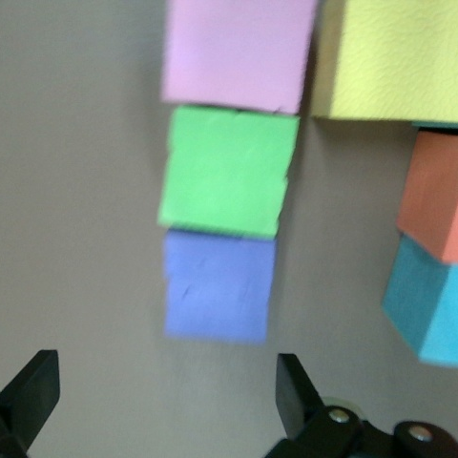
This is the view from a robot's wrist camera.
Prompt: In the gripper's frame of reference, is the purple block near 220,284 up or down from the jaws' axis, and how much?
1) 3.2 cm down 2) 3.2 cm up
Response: 2

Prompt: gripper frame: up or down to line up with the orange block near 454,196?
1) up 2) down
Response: 1

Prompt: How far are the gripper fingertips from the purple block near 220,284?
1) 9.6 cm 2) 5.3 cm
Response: 2

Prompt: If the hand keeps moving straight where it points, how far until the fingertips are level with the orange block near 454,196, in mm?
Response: 17 mm

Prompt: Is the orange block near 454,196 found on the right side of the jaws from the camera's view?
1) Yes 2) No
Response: 1

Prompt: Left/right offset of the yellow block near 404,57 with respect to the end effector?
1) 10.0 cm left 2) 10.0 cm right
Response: 2

